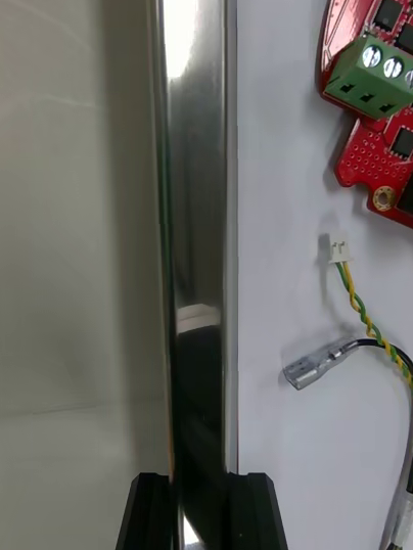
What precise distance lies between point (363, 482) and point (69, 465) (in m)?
0.107

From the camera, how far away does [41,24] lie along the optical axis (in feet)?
0.277

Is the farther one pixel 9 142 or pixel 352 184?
pixel 352 184

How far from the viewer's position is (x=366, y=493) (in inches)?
5.94

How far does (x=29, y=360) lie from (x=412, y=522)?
0.164 m

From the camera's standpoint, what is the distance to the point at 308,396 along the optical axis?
0.131 metres

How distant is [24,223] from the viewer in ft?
0.308

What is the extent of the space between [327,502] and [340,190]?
0.114 m

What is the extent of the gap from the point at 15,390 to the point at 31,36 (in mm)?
83

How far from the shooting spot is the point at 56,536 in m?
0.119

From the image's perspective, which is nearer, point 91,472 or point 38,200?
point 38,200

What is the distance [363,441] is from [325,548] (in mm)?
50

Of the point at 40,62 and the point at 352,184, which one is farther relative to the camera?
the point at 352,184

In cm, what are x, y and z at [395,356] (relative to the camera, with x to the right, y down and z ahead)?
(6.3, 2.7, 13.3)

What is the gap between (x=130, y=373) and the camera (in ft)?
0.363

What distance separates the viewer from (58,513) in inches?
4.61

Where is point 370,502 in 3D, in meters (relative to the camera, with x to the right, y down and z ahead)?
(0.064, 0.089, 0.153)

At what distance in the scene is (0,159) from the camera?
0.293ft

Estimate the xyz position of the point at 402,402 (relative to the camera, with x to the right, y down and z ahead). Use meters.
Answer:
(0.070, 0.045, 0.141)

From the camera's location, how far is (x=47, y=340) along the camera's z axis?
103 mm
